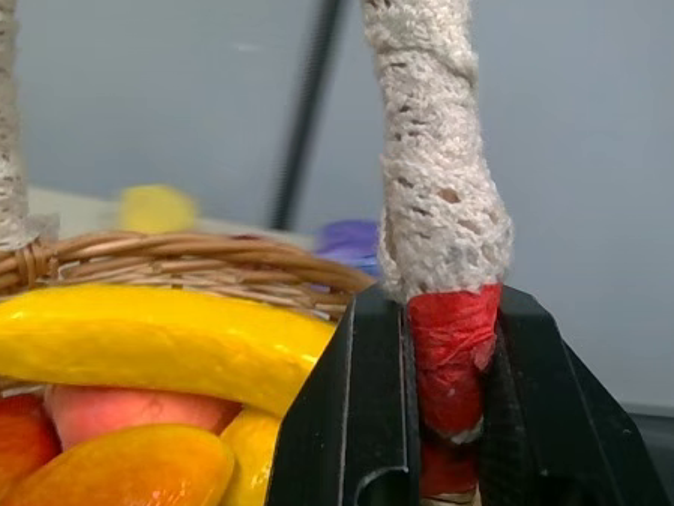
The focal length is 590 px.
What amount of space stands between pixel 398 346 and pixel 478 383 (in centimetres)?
1.2

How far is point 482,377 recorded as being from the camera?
7.4 centimetres

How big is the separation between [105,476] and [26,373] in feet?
0.162

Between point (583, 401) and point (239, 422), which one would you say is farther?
point (239, 422)

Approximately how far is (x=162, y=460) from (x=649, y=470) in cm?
14.5

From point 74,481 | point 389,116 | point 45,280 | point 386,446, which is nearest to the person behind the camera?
point 386,446

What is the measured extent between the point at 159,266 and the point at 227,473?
0.289 ft

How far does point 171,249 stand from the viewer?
0.231 metres

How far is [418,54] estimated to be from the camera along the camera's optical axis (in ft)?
0.262

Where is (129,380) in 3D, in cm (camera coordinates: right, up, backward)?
(-6.6, -4.1, -19.3)

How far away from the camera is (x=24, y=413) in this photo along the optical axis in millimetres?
207

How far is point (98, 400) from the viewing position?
0.194 meters

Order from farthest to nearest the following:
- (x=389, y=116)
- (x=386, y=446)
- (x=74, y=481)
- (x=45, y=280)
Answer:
(x=45, y=280), (x=74, y=481), (x=389, y=116), (x=386, y=446)

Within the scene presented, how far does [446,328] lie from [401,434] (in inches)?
0.66

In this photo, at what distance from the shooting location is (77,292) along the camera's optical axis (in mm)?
197

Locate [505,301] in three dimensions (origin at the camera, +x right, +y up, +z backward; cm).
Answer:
(2.3, -0.7, -8.0)

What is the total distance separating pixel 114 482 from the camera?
16.2 cm

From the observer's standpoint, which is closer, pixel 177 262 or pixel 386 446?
pixel 386 446

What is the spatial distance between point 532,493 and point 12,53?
195mm

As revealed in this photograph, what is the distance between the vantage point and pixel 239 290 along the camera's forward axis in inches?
9.57

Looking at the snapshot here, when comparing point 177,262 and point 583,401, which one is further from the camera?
point 177,262

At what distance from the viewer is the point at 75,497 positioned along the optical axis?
15.7 cm

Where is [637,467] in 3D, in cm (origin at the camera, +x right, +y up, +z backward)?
(3.1, -2.2, -5.8)
